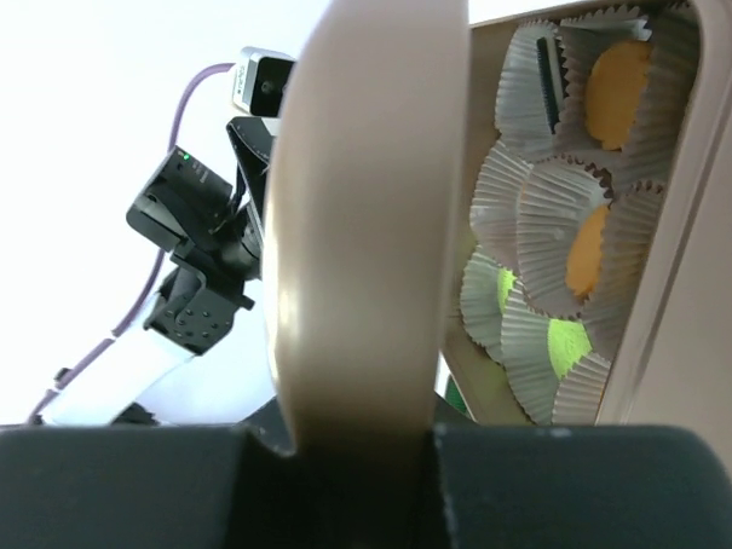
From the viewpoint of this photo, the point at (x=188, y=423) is 1015 mm away.
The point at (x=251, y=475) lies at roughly 32 mm from the camera.
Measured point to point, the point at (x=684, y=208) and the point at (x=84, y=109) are 723 mm apart.
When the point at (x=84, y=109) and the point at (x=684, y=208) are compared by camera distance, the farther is the point at (x=84, y=109).
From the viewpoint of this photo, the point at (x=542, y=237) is 238 mm away.
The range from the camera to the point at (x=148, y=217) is 348 mm.
